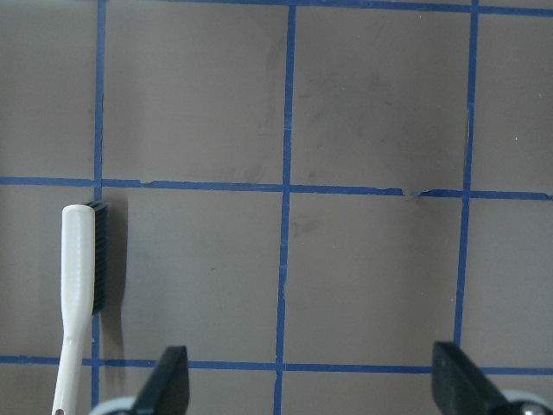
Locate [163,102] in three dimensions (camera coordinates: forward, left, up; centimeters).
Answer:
(50.9, 15.0, 13.0)

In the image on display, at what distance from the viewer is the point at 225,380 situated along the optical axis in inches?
20.93

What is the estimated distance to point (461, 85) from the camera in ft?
1.682

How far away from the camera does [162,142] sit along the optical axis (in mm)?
512

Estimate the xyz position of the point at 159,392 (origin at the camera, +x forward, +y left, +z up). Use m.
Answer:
(0.112, 0.034, -0.053)

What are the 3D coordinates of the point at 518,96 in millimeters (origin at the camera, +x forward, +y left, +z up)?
(514, -307, 140)

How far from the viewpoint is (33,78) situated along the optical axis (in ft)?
1.655

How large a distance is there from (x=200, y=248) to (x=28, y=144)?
0.847 ft

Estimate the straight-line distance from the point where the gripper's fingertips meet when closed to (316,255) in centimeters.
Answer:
36.6

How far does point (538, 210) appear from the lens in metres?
0.524

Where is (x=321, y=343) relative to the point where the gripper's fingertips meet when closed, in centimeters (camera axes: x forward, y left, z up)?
(37.1, -4.3, -12.4)

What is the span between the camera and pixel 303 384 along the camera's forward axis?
53.3cm

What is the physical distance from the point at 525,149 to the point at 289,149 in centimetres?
30.7

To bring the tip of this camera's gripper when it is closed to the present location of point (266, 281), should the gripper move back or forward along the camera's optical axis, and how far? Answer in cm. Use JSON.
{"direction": "forward", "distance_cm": 36.5}

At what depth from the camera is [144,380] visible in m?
0.530

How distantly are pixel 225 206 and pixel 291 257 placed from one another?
10.8cm

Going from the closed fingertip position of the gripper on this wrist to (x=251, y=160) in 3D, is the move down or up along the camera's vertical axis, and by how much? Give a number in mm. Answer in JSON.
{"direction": "up", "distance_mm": 117}

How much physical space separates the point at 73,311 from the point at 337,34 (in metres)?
0.466

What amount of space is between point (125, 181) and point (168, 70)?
152mm

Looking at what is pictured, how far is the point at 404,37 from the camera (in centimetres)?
50.8

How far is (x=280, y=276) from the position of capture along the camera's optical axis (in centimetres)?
52.4

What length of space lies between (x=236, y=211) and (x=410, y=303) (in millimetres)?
260
